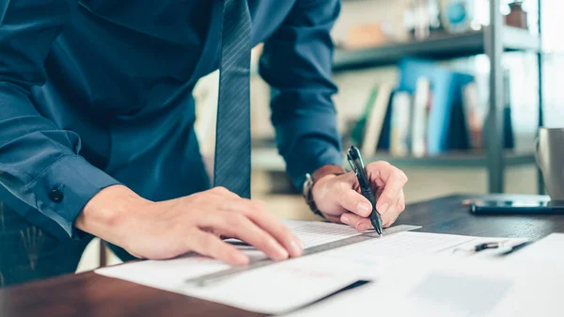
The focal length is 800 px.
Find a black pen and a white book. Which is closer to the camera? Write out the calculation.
Black pen: pixel (365, 185), depth: about 113.9 cm
White book: pixel (376, 121), depth: about 210.8 cm
Depths: 113.9 < 210.8
Answer: black pen
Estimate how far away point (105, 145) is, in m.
1.302
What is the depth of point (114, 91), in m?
1.273
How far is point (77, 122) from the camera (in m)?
1.269
